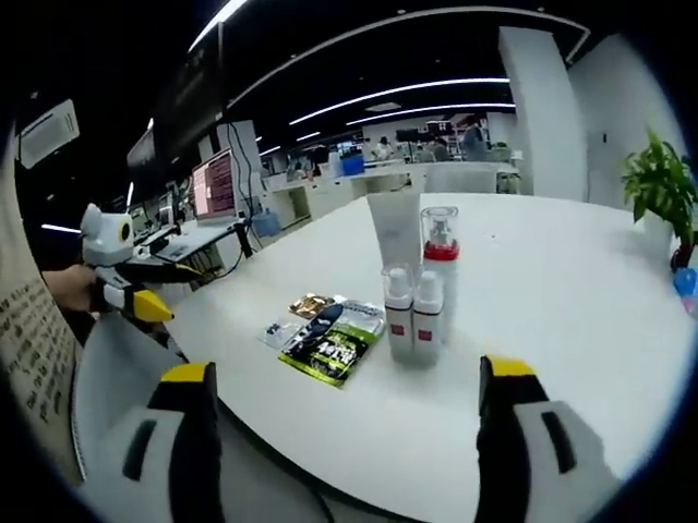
Query: Roughly how far is the red collar near (440,253) from the tall white tube near (395,231) in the actual scene?
Result: 5.6 cm.
Query: Say the depth of the tall white tube near (395,231).
Result: 24.8 cm.
Query: Compute the norm of the vector from pixel (377,284) to the green-and-black packet near (329,352).
Result: 17.8 cm.
Query: depth of the red collar near (440,253)
Result: 21.9 cm.
Query: Calculate the distance from pixel (347,396) to pixel (422,190).
Result: 230.6 cm.
Query: Give me the range from the camera to pixel (327,366).
Result: 26.7 cm.
Query: Pixel (373,153) is it farther from camera than the green-and-black packet near (329,352)? (yes/no)
Result: Yes.
Query: Pixel (347,396) is it farther from camera than pixel (337,442)? (yes/no)
Result: Yes.
